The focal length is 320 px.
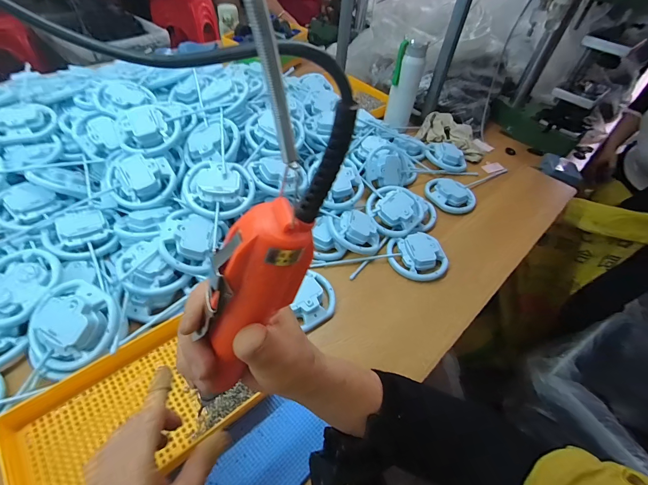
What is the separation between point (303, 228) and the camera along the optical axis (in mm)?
158

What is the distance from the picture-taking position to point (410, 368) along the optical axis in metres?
0.462

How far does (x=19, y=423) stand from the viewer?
0.338m

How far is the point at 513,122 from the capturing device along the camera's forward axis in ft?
3.384

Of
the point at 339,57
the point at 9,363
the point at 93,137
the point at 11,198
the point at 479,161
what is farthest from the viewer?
the point at 339,57

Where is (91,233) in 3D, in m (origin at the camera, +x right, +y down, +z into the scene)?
(-0.354, -0.014, 0.495)

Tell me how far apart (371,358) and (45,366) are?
404 mm

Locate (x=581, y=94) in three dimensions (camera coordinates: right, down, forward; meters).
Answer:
(0.680, -0.391, 0.857)

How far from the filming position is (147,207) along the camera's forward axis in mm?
516

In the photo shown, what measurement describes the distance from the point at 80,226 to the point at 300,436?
0.440 meters

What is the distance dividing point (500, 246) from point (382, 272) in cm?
24.4

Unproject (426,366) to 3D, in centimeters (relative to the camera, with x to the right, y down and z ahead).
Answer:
(14.6, 17.8, 46.3)

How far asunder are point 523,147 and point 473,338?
654 millimetres

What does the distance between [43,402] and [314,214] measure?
1.303ft

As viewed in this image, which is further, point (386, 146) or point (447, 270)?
point (386, 146)

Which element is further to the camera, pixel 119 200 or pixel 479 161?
pixel 479 161

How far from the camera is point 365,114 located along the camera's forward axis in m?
0.750

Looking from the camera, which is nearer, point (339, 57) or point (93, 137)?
point (93, 137)

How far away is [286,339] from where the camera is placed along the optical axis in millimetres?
222

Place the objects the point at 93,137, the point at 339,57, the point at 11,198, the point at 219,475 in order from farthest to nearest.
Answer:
1. the point at 339,57
2. the point at 93,137
3. the point at 11,198
4. the point at 219,475

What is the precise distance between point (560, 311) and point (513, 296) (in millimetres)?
133

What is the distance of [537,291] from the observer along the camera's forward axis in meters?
1.059

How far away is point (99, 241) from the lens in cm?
49.9
